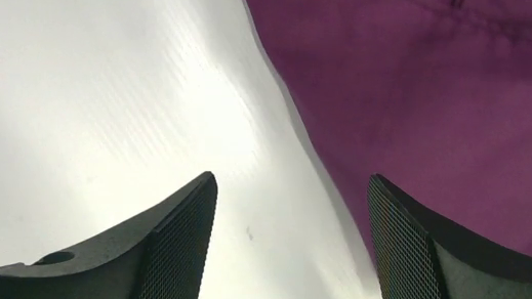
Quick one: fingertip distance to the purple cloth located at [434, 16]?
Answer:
20.3 cm
